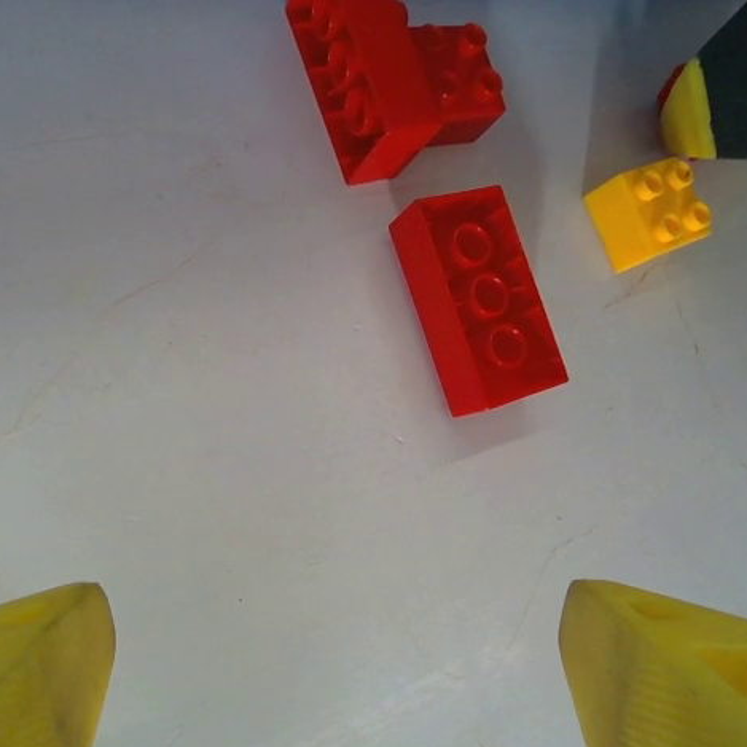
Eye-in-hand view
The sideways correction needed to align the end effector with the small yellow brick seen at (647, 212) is 109mm right.
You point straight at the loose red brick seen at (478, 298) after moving 42mm right and 14mm up.
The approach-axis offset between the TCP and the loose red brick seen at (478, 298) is 107mm.
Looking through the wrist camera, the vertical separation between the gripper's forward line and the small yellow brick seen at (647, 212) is 31mm up.
